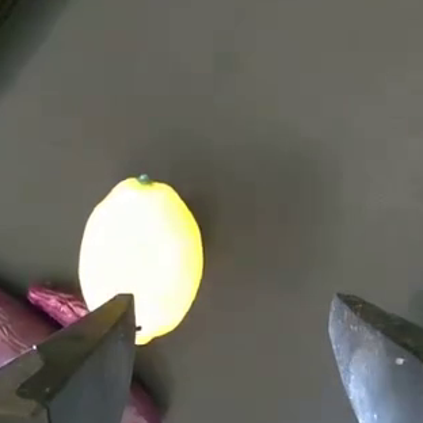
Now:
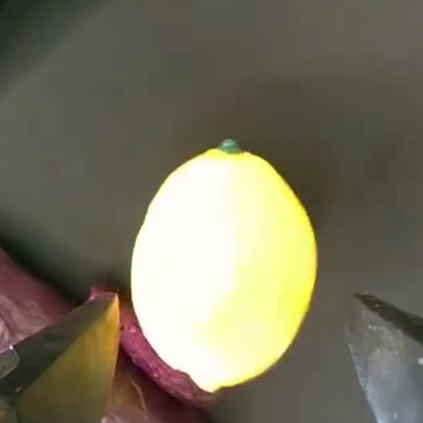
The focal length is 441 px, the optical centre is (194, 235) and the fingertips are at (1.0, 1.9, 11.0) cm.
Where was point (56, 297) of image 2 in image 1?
[7, 297]
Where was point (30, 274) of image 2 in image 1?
out of view
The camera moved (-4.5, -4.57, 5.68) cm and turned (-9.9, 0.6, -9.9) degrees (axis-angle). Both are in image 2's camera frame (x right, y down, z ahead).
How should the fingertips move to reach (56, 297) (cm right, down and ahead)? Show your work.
Same point in image 1: (7, 297)
Lens distortion: small
Without the rotation = (7, 297) rotated by (9.9, -0.6, 9.9) degrees = (1, 187)
Shift in y = 187 - 297 = -110 px
Pixels from centre = 187 - 235 = -48 px
Depth = (focal length * move down - pixels from centre * move ahead) / shift = (441 * (-4.57) - (-48) * 5.68) / (-110) = (-2015.37 - (-272.64)) / (-110) = -1742.73 / (-110) = 15.8 cm
Right of the camera = (x - centre x) * depth / focal length = (56 - 194) * 15.8 / 441 = -4.9 cm
Down from the camera = (y - centre y) * depth / focal length = (297 - 235) * 15.8 / 441 = 2.2 cm
Offset = (right, down, depth) - fingertips = (-4.9, 2.2, 15.8) - (1.0, 1.9, 11.0) = (-5.9, 0.3, 4.8) cm
Between the fingers? no
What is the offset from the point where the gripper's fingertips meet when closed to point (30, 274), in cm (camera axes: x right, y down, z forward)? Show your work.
Same point in image 1: out of view, so can't triangulate
Depth by eye ~ 15.7 cm
Right of the camera = (x - centre x) * depth / focal length = (30 - 194) * 15.7 / 441 = -5.8 cm
Down from the camera = (y - centre y) * depth / focal length = (274 - 235) * 15.7 / 441 = 1.4 cm
Offset = (right, down, depth) - fingertips = (-5.8, 1.4, 15.7) - (1.0, 1.9, 11.0) = (-6.8, -0.5, 4.7) cm
Between the fingers? no
